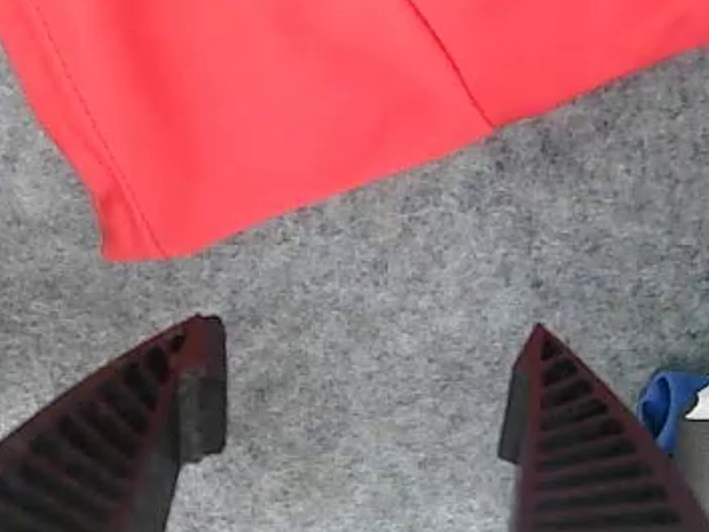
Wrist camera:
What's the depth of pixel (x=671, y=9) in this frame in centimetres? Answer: Approx. 20.5 centimeters
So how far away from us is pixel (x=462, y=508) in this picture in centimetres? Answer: Approx. 27.3 centimeters
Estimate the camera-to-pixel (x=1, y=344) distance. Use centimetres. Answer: Approx. 23.5 centimeters
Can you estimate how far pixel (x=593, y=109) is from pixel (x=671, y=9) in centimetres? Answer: Approx. 2.8 centimeters
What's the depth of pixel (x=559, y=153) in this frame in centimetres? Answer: Approx. 22.1 centimeters
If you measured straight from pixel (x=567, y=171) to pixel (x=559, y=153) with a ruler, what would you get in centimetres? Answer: Approx. 0.5 centimeters
